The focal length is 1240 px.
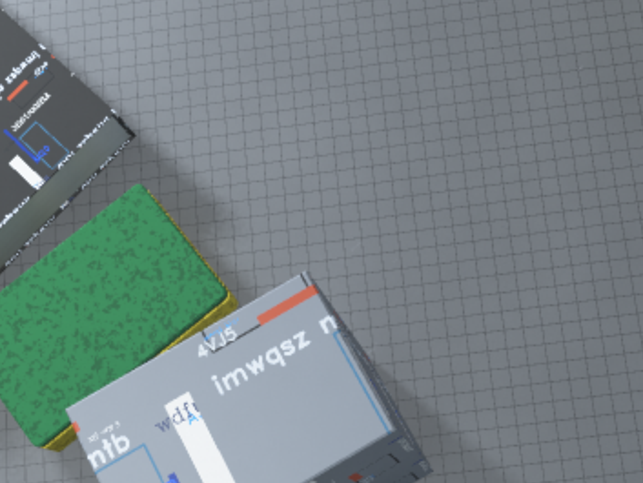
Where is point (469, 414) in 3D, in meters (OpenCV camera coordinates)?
(0.071, 0.083, 0.596)

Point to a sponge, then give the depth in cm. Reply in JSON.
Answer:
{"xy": [93, 314], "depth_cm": 60.7}

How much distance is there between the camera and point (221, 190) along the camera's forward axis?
645 mm

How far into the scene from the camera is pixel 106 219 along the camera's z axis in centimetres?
61.9

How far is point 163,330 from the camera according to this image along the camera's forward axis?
60.0 centimetres

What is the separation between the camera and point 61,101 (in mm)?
632

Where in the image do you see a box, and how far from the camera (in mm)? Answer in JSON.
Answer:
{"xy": [248, 440], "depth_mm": 424}

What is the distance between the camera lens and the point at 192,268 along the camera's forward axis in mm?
605

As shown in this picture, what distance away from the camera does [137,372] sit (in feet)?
1.430

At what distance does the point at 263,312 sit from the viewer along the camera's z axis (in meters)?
0.434

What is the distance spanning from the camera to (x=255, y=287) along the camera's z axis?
2.063ft

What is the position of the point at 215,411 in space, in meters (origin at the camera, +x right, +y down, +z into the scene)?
(-0.036, 0.057, 0.428)
